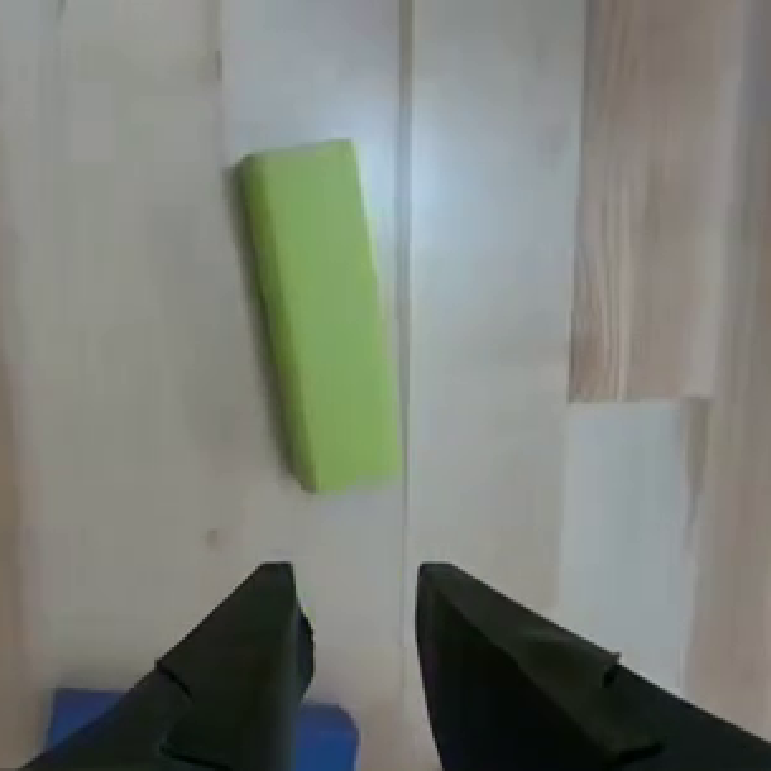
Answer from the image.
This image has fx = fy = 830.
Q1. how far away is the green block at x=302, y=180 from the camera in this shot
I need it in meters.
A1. about 0.175 m

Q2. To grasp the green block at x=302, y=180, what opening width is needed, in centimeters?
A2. about 2.5 cm

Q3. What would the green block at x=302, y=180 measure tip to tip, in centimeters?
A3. about 7.7 cm

